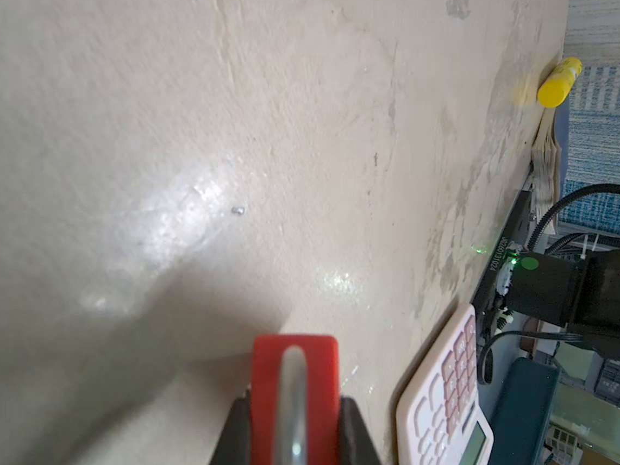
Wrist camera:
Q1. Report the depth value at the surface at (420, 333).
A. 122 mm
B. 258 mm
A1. B

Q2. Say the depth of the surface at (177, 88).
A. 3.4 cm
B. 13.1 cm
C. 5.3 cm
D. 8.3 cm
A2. D

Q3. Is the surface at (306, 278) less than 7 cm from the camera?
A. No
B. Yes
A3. A

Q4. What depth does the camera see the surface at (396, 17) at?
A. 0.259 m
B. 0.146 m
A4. B

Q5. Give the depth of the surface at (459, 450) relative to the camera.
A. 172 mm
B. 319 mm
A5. B

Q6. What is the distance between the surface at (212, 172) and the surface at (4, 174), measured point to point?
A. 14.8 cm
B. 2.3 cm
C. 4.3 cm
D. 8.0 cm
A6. C

